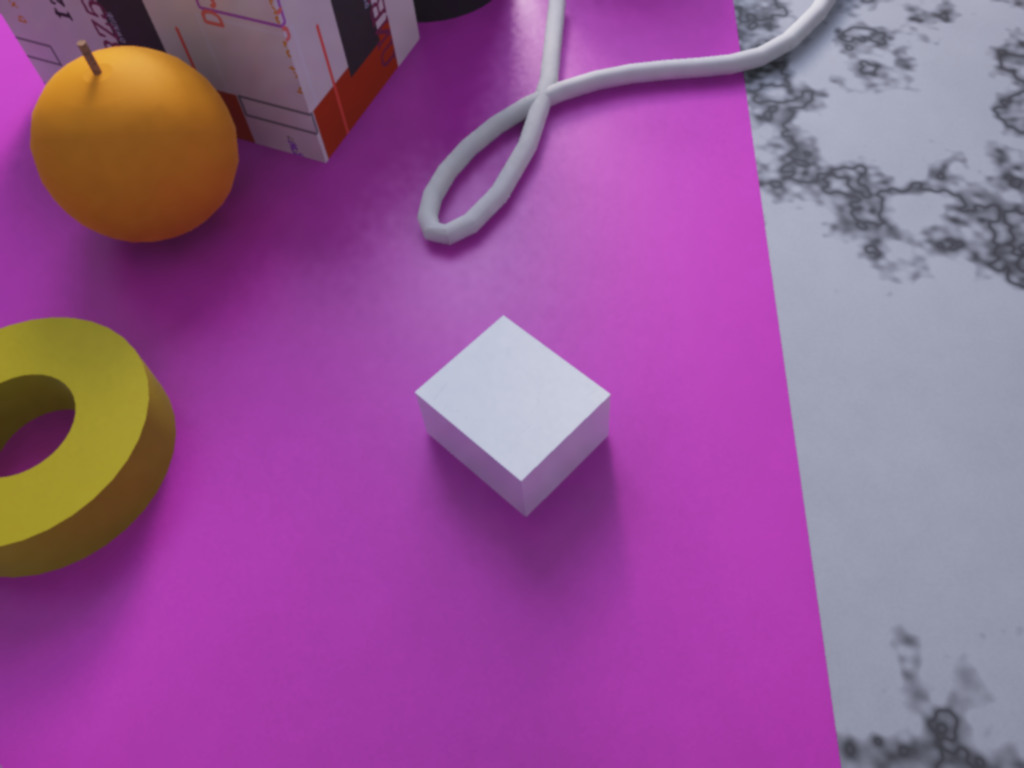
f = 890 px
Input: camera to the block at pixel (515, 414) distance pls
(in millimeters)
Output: 225 millimeters
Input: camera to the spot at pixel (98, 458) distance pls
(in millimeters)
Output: 230 millimeters
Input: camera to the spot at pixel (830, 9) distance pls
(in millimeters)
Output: 333 millimeters
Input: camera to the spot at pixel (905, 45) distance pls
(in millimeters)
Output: 323 millimeters
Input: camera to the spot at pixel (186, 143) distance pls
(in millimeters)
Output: 261 millimeters
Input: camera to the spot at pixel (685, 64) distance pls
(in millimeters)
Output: 316 millimeters
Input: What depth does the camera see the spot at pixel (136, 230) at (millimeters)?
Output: 271 millimeters
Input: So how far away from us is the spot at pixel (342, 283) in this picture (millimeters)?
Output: 281 millimeters
